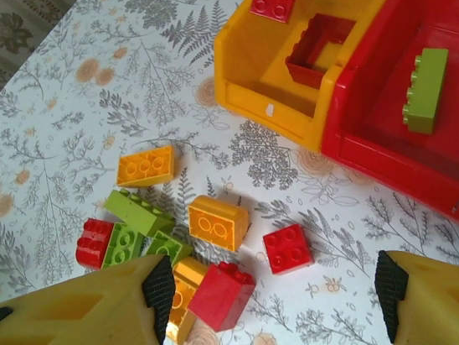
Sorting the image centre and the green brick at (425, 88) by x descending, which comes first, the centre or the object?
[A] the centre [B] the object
[B] the object

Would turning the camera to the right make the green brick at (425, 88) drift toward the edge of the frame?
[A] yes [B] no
[B] no

